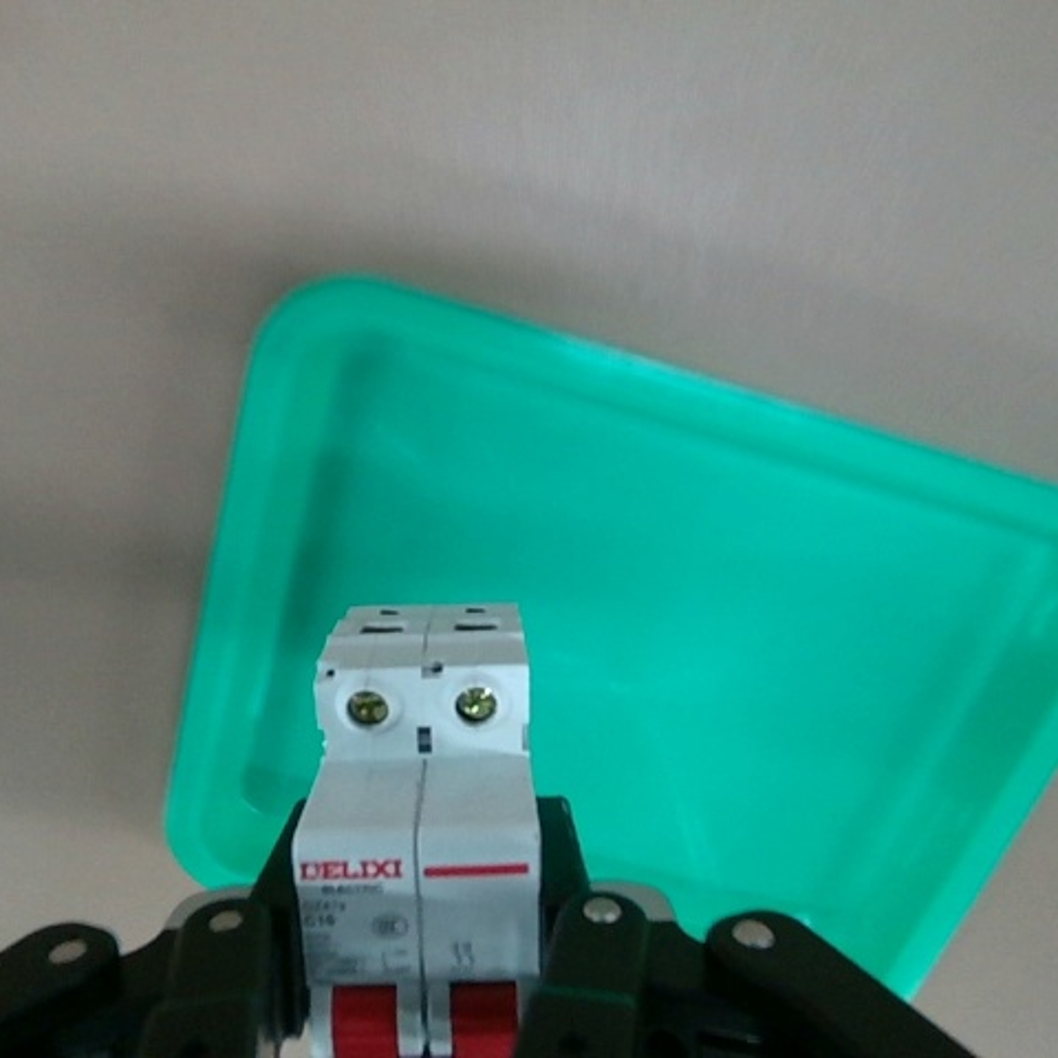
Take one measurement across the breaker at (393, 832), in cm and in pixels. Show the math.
Physical size: about 3.6 cm
Opposite edges: (295, 834), (538, 830)
Apparent size = sqrt((538 - 295)^2 + (834 - 830)^2) = 243 px
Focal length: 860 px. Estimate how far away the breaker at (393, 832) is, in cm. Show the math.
Depth = focal length * physical size / apparent size = 860 * 3.6 / 243 = 12.7 cm
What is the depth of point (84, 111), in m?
0.285
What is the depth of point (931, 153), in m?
0.285
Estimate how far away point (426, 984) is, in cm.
12.8
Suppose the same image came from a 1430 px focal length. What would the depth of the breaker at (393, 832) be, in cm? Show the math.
Depth = focal length * physical size / apparent size = 1430 * 3.6 / 243 = 21.2 cm
